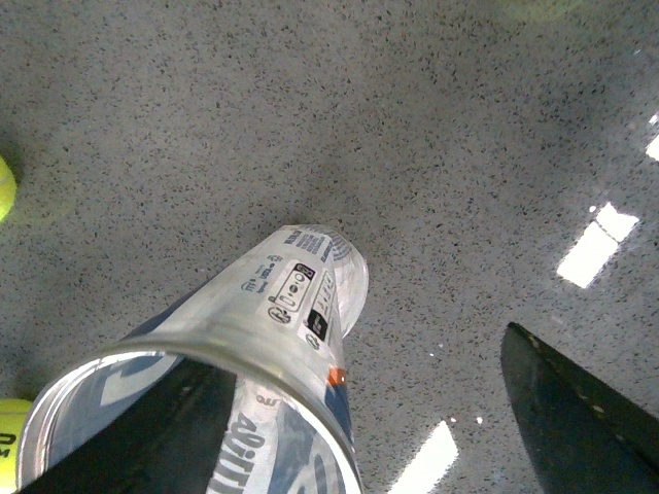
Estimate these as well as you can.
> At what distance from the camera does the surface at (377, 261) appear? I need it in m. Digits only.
0.280
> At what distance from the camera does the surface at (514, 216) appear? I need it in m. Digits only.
0.268
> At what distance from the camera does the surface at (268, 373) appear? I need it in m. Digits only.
0.081
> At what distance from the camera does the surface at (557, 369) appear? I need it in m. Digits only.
0.081
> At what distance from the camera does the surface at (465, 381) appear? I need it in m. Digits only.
0.291
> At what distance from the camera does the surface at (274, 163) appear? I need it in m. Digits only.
0.275
